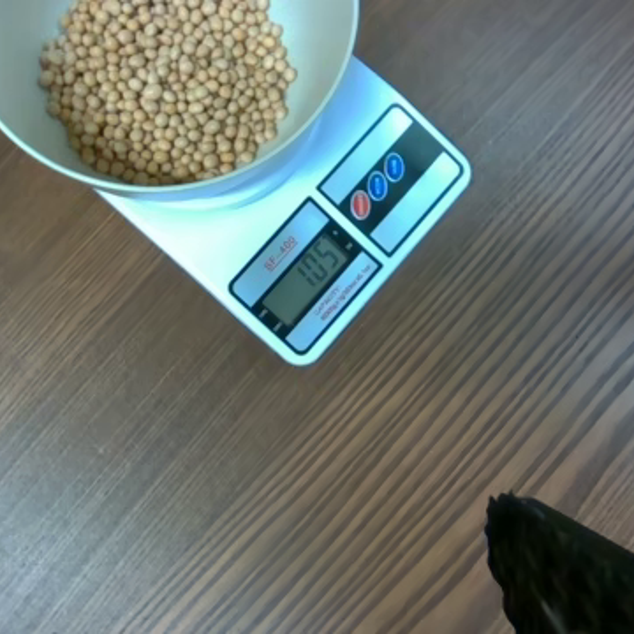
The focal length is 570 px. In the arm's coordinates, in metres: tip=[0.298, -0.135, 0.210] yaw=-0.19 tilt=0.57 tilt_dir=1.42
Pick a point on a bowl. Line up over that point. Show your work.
Bowl: at (4, 29)
Going straight down, the gripper lands at: (247, 426)
Gap right in the picture: about -0.111 m
Gap up in the picture: about 0.180 m
Picture right, in the arm's axes = (cos(yaw), sin(yaw)) = (cos(-0.19), sin(-0.19)) = (0.982, -0.189)
Picture up, in the arm's axes = (-sin(yaw), cos(yaw)) = (0.189, 0.982)
Move = gap right * picture right + gap up * picture up = -0.111 * (0.982, -0.189) + 0.180 * (0.189, 0.982) = (-0.075, 0.198) m
Target = tip + move = (0.298, -0.135) + (-0.075, 0.198) = (0.223, 0.063) m
Distance to move = sqrt((-0.075)^2 + 0.198^2) = 0.212 m
Lined up to begin with (within 0.02 m)? 0.212 >= 0.02, so no
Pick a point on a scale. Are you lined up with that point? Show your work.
Scale: at (298, 243)
Going straight down, the gripper lands at: (247, 426)
Gap right in the picture: about 0.026 m
Gap up in the picture: about 0.098 m
Picture right, in the arm's axes = (cos(yaw), sin(yaw)) = (cos(-0.19), sin(-0.19)) = (0.982, -0.189)
Picture up, in the arm's axes = (-sin(yaw), cos(yaw)) = (0.189, 0.982)
Move = gap right * picture right + gap up * picture up = 0.026 * (0.982, -0.189) + 0.098 * (0.189, 0.982) = (0.044, 0.091) m
Target = tip + move = (0.298, -0.135) + (0.044, 0.091) = (0.342, -0.044) m
Distance to move = sqrt(0.044^2 + 0.091^2) = 0.101 m
Lined up (within 0.02 m)? 0.101 >= 0.02, so no
